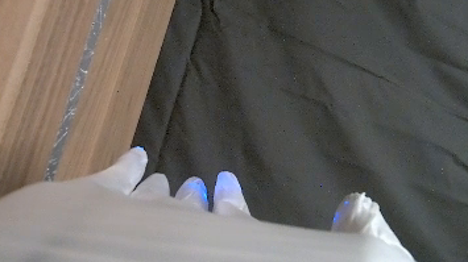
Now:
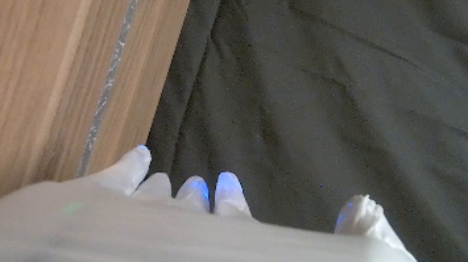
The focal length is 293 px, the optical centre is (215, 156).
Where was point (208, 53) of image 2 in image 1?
[188, 75]
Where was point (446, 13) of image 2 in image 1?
[422, 33]
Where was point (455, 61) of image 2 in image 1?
[434, 79]
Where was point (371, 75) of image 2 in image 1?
[351, 94]
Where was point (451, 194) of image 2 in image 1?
[437, 212]
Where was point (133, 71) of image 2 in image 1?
[102, 98]
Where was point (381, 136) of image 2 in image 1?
[364, 155]
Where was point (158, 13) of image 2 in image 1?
[130, 38]
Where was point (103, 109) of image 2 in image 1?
[64, 140]
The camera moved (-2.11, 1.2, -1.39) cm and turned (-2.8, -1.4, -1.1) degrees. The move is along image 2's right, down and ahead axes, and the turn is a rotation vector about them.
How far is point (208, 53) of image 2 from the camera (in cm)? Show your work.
Match in image 1: (188, 75)
Lens distortion: small, but non-square pixels can throw off triangulation
Depth ~ 53.4 cm
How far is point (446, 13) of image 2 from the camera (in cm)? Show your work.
Match in image 1: (422, 33)
Lens distortion: small, but non-square pixels can throw off triangulation
Depth ~ 58.5 cm
